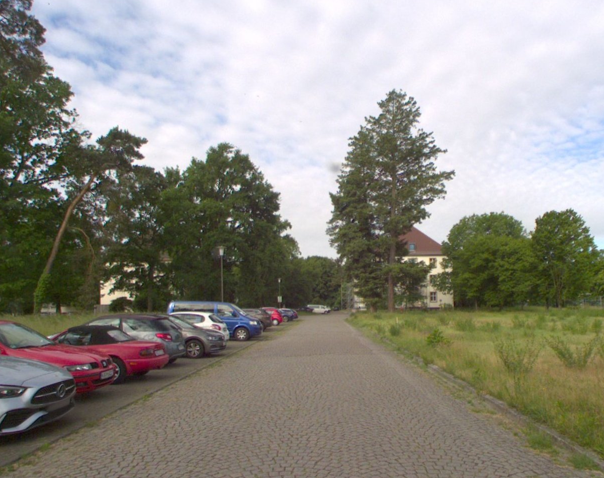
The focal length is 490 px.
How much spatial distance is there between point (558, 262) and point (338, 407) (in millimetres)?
50178

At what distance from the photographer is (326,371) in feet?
36.2

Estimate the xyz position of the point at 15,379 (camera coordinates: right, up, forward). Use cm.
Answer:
(-348, -169, 593)

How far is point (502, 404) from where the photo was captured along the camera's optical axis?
6838 millimetres

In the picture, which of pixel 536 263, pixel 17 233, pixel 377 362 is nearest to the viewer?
pixel 377 362

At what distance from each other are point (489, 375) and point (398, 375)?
2.10 metres

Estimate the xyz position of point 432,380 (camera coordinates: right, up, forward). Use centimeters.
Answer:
(280, -295, 987)

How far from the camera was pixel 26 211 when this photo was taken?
156ft

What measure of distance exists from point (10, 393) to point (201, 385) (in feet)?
14.9

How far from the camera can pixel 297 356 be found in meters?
15.1

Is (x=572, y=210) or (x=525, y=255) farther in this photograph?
(x=525, y=255)

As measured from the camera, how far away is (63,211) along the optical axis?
56570mm

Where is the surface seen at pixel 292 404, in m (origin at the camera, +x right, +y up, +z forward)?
(-0.12, -2.53, 7.28)

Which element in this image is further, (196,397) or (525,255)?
(525,255)

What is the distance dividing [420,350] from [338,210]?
173 ft

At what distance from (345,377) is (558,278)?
51.0 metres

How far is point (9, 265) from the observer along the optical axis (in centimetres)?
4528

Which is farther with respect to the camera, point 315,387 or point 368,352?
point 368,352

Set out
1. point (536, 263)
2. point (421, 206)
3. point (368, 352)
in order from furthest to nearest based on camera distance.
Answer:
point (421, 206)
point (536, 263)
point (368, 352)

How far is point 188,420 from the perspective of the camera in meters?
6.73

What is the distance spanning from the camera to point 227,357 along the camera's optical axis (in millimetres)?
16042

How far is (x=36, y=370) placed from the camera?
248 inches

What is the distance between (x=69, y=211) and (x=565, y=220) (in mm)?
50353
